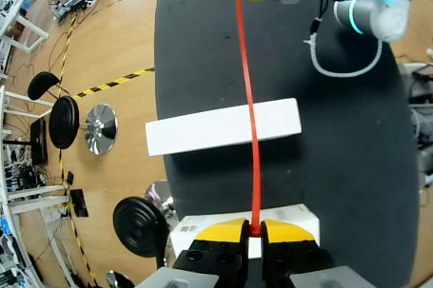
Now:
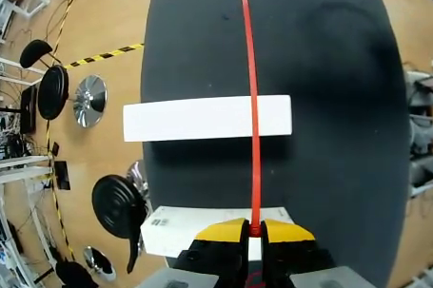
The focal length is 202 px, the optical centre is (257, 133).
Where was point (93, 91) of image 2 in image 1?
[103, 119]
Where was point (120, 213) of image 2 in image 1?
[143, 232]
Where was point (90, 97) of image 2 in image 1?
[101, 125]
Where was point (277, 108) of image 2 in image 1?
[285, 111]
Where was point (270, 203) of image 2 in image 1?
[290, 201]
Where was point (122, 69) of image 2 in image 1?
[129, 96]
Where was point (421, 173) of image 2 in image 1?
[431, 160]
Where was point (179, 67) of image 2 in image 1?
[191, 86]
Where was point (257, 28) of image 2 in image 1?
[257, 43]
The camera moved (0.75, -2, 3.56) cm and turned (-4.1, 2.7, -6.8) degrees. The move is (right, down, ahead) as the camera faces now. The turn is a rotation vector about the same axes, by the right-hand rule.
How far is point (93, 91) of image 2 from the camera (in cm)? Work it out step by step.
Same point in image 1: (103, 119)
Lens distortion: too large to triangulate
Depth ≈ 107.2 cm
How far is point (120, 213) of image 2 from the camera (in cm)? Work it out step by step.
Same point in image 1: (143, 232)
Lens distortion: too large to triangulate
Depth ≈ 71.9 cm
